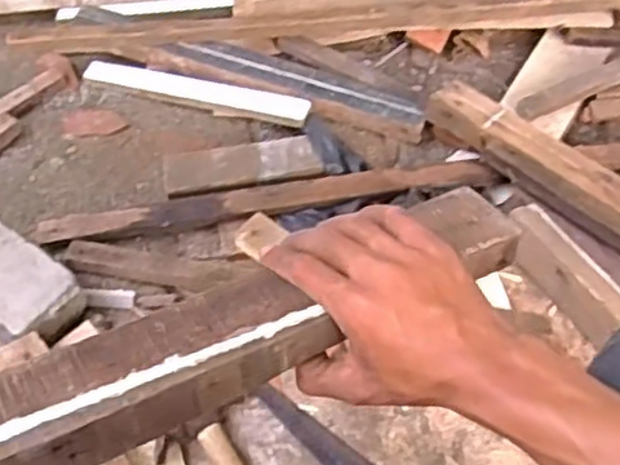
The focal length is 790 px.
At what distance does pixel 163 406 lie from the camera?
0.42 m

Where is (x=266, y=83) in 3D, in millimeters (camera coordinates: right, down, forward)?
(-64, -217, 1146)

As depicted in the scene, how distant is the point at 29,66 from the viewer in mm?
1231

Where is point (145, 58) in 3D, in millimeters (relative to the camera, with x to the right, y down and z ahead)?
(-249, -263, 1176)

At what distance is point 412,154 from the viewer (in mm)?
1136

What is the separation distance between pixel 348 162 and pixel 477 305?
2.207 ft

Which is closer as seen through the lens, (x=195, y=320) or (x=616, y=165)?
(x=195, y=320)

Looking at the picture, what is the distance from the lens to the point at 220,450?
2.807 feet

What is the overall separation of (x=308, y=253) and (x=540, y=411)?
0.480 ft

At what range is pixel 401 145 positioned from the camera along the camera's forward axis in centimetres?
112.8

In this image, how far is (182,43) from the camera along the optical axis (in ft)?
3.80

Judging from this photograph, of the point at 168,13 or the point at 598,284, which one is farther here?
the point at 168,13

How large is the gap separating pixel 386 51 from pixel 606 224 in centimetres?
44.9

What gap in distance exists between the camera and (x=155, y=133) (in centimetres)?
115.0

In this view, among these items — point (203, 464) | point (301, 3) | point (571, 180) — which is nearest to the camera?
point (203, 464)

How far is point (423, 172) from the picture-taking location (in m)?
1.07

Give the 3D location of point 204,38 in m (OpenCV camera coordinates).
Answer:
(-0.159, -0.294, 1.181)

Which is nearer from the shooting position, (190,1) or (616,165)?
(616,165)

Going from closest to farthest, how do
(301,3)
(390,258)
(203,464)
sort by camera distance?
(390,258) < (203,464) < (301,3)

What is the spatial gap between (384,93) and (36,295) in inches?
21.58

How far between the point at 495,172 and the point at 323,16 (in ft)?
1.17

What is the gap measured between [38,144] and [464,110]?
23.88 inches

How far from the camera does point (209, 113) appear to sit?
1159mm
